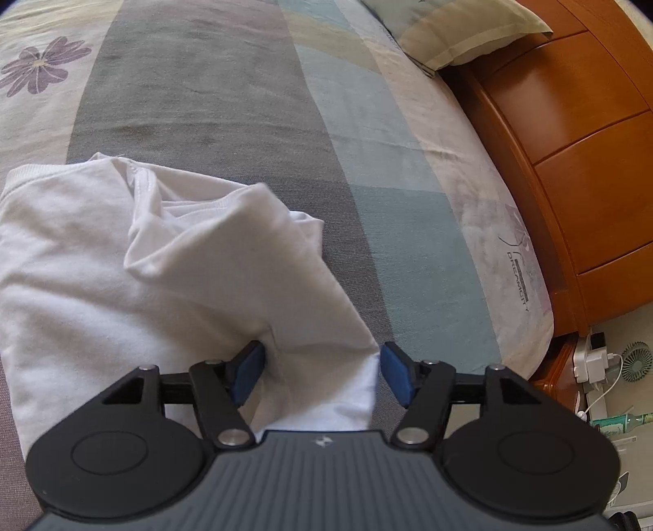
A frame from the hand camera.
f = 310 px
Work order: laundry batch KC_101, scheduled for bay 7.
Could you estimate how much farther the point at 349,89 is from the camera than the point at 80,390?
0.243 m
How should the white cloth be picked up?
Pinch a raised fold and lift gently.
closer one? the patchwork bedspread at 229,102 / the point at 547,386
The patchwork bedspread at 229,102
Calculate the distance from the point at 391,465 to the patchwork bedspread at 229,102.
0.282 m
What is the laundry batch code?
The laundry batch code is KC_101.
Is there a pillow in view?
Yes, part of a pillow shows near the top of the bed.
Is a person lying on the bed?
No, nobody is there.
